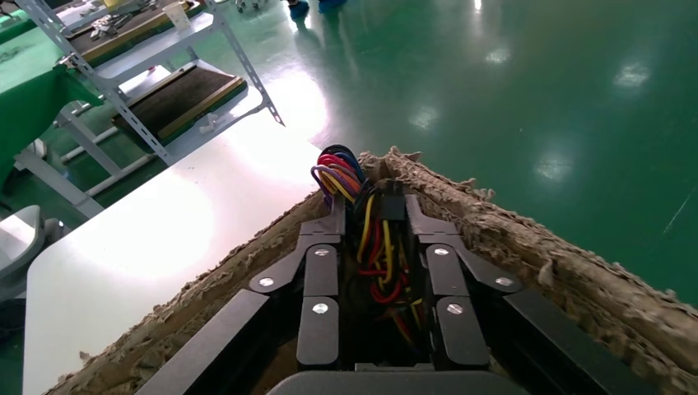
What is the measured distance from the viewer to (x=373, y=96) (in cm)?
209.6

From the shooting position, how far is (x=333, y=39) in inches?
110.88

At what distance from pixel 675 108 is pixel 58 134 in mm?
4198

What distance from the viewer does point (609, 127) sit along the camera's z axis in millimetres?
1359

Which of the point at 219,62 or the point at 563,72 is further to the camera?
the point at 219,62

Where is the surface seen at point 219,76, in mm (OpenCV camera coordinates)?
(-656, -619, 1770)

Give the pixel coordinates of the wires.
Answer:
[374, 239]

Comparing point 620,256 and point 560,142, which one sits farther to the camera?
point 560,142

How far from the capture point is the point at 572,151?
1353mm

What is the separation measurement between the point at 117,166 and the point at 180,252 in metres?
1.99

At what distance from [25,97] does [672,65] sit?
2.30 metres

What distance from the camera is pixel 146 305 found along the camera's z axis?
575 mm

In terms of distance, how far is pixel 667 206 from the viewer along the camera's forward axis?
109.5 centimetres

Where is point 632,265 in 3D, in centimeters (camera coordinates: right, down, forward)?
(80.7, 18.3, 102.2)

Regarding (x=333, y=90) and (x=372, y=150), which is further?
(x=333, y=90)

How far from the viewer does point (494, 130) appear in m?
1.57

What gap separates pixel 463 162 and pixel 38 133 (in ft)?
4.89

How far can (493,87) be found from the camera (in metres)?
1.76
